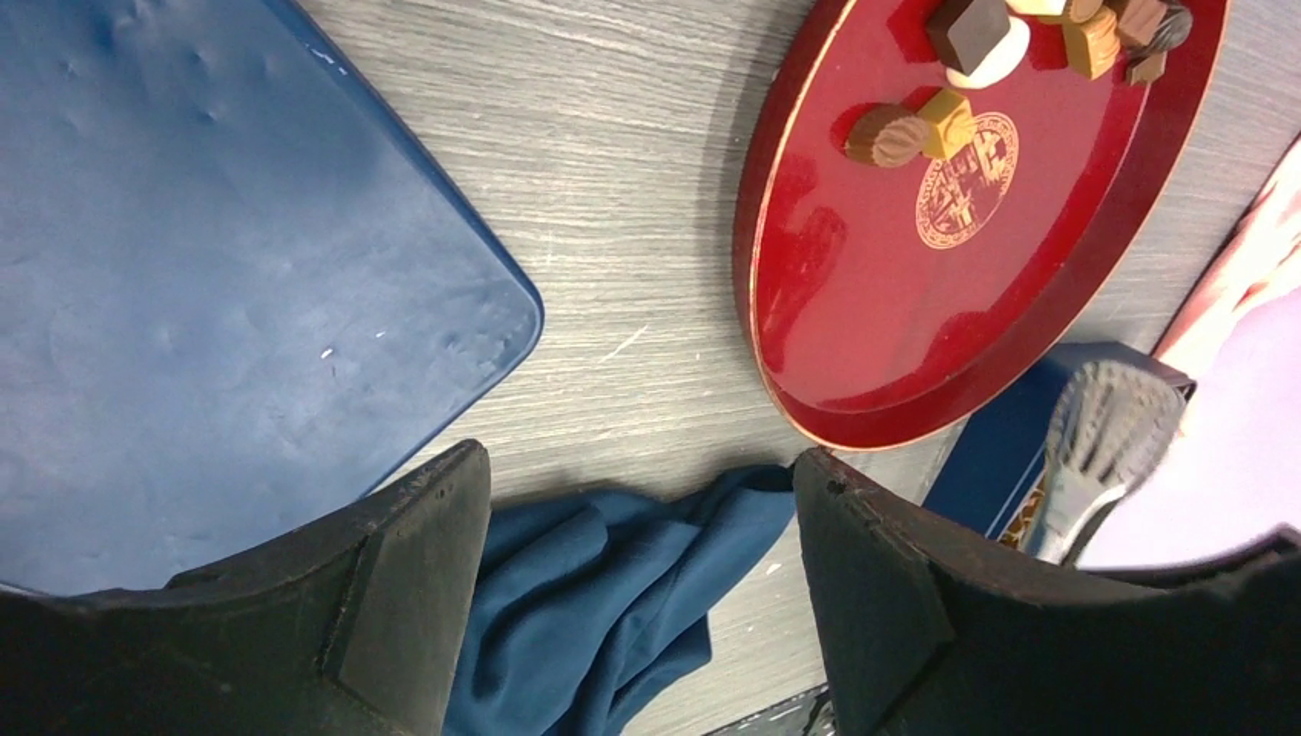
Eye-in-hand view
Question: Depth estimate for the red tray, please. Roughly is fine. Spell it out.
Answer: Thirty-six centimetres.

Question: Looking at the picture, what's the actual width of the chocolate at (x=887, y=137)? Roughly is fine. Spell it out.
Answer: Three centimetres.

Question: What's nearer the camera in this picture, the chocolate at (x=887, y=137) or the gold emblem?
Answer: The chocolate.

